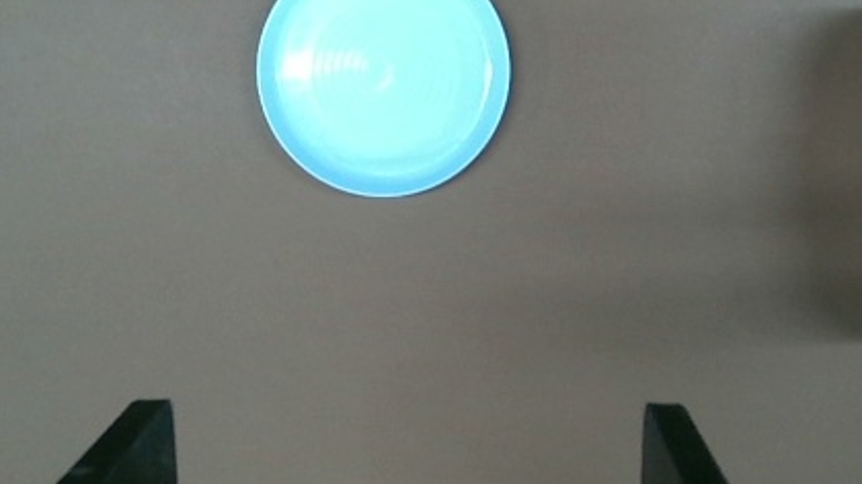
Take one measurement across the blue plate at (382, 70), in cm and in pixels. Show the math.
Actual size ≈ 18.7 cm
Opposite edges: (257, 70), (512, 70)
Size in the image = 512 - 257 = 255 px
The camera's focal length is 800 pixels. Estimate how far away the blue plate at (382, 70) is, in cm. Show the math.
Depth = focal length × actual size / size in the image = 800 × 18.7 / 255 = 58.7 cm
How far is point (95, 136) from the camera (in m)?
0.60
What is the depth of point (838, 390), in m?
0.61
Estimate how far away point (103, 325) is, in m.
0.60
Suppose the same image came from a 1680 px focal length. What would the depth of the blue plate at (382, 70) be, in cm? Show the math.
Depth = focal length × actual size / size in the image = 1680 × 18.7 / 255 = 123.2 cm
